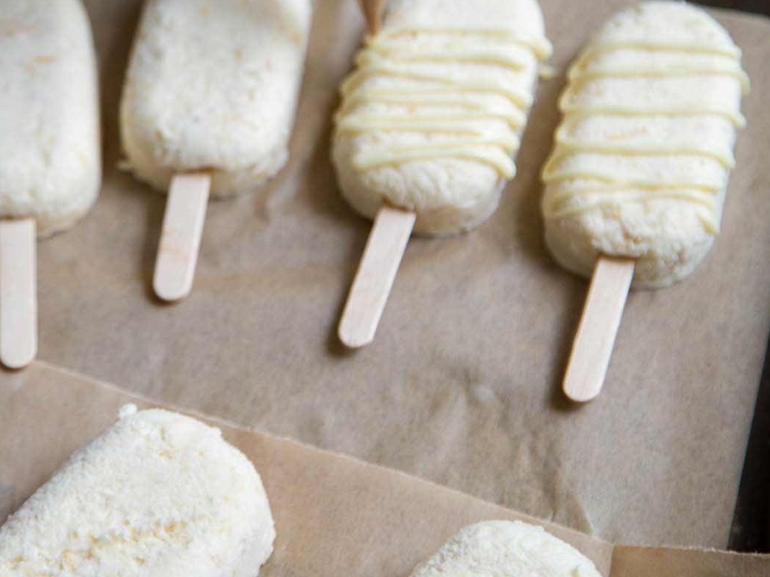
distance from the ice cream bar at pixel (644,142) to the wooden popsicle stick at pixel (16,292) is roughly 6 inches
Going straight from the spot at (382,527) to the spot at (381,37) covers 5 inches.
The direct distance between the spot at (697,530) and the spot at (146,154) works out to 6 inches.
